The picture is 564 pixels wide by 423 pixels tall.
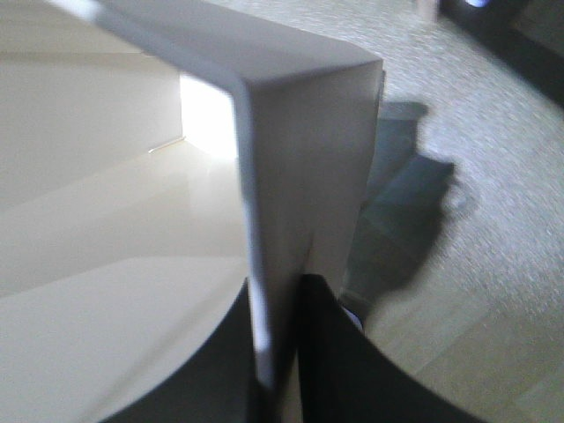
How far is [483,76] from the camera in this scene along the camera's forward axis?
0.68m

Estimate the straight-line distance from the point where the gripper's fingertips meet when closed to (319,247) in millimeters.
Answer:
54

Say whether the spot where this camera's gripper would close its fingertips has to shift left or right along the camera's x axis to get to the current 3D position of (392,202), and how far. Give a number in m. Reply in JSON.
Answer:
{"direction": "right", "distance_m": 0.183}

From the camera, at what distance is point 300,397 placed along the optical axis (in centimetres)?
12.8

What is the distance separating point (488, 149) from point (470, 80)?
0.362 feet

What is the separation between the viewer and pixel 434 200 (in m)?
0.71

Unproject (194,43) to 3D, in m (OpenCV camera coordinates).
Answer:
(-0.021, -0.036, 0.104)

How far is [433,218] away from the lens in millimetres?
720

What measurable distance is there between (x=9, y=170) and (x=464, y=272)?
640 millimetres

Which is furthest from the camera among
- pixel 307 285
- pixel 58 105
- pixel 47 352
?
pixel 58 105

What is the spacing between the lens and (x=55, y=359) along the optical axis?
259mm

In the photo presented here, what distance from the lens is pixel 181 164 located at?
1.870 ft

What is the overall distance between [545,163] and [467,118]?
12.8 centimetres

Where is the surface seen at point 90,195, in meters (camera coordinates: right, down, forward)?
(-0.191, -0.002, 0.433)

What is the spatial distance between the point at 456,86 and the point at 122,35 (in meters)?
0.67

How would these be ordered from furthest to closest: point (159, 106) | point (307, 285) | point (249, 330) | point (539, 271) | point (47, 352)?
point (539, 271) → point (159, 106) → point (47, 352) → point (307, 285) → point (249, 330)

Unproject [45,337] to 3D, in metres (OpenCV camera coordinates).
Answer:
(-0.149, 0.088, 0.274)

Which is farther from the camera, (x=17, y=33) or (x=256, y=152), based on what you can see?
(x=17, y=33)

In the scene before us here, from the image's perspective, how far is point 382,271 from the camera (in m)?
0.76

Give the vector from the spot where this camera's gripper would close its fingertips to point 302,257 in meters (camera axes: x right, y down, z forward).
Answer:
(0.006, -0.011, 0.017)

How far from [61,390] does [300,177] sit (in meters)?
0.21

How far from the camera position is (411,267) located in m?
0.74

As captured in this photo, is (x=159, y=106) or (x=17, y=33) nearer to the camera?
(x=17, y=33)

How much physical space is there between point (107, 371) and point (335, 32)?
0.62 m

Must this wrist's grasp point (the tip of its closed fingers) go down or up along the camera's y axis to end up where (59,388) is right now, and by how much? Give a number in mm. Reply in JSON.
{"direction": "down", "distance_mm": 76}

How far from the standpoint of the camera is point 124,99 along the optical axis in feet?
1.64

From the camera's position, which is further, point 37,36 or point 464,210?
point 464,210
